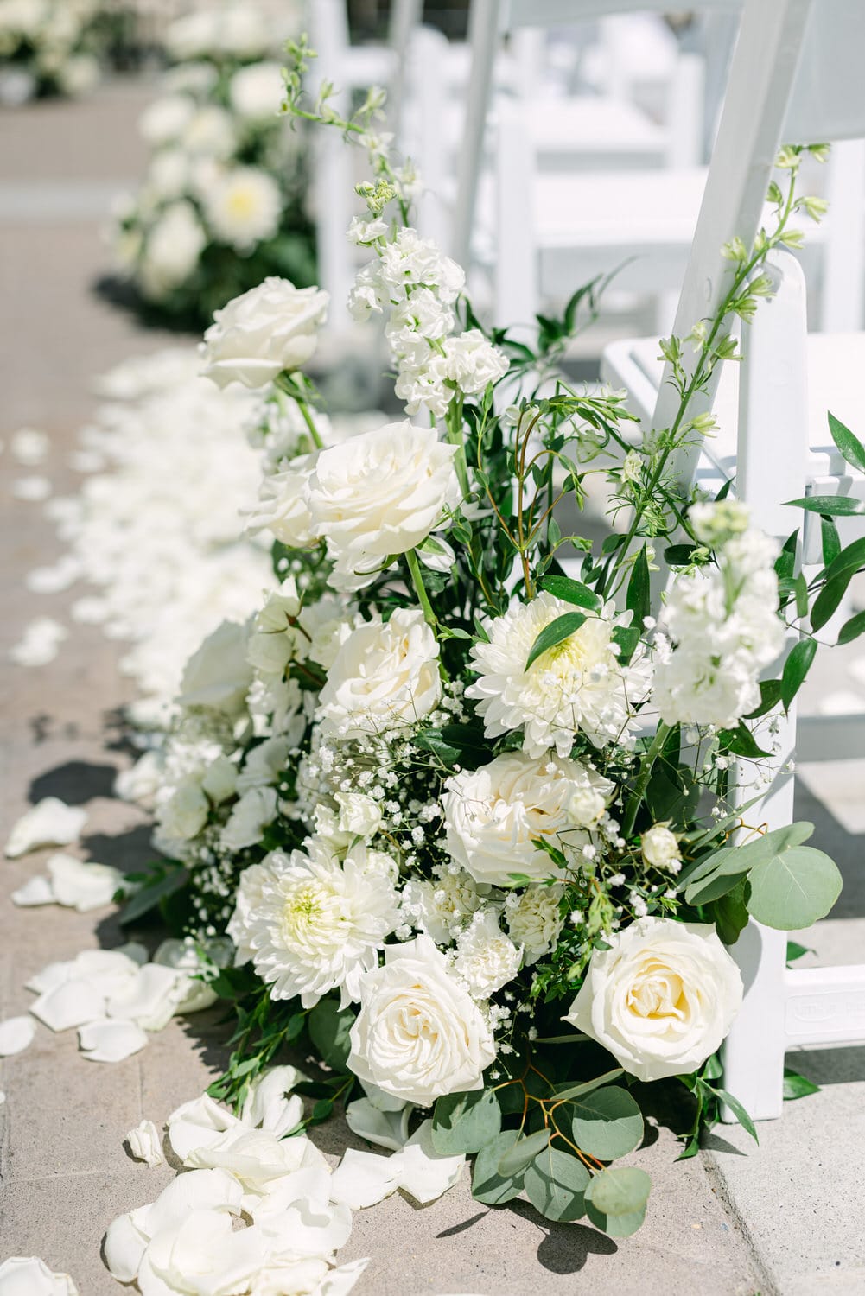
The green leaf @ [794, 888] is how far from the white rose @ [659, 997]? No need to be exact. 10 cm
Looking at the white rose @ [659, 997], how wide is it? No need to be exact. 9 cm
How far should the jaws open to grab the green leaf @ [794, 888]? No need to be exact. 6 cm
